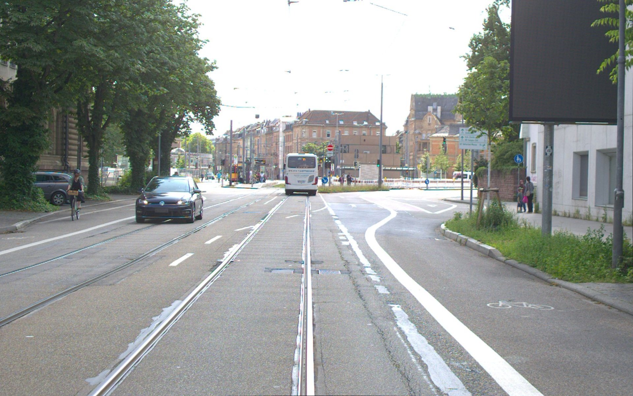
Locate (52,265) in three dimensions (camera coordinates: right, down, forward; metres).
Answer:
(-4.28, 1.16, 18.51)

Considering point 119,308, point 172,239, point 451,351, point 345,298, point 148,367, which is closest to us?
point 148,367

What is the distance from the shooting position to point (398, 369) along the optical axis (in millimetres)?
9180

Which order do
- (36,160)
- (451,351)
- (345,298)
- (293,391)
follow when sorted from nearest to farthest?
(293,391) → (451,351) → (345,298) → (36,160)

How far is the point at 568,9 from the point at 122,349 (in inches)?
677

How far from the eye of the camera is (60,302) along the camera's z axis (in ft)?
43.0

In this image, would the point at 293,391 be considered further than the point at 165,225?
No

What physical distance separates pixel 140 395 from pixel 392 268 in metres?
12.0

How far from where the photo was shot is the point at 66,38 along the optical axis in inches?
1677

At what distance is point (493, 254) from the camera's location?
24.8m

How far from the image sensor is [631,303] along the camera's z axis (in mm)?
14641

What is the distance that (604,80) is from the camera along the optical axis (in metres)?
24.4

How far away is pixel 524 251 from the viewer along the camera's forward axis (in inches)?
916

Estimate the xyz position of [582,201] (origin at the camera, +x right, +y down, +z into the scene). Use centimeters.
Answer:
(1102, 31, 4640)

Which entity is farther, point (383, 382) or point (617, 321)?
point (617, 321)

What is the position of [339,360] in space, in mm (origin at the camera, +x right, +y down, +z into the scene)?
(210, 1406, 9609)

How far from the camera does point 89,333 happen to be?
10794mm

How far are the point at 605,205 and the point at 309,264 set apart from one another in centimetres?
2514

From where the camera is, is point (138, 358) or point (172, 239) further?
point (172, 239)

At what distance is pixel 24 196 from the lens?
4369 centimetres

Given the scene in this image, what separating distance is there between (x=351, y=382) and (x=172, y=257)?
12.4 metres

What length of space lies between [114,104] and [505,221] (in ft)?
106

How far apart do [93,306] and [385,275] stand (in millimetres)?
6233
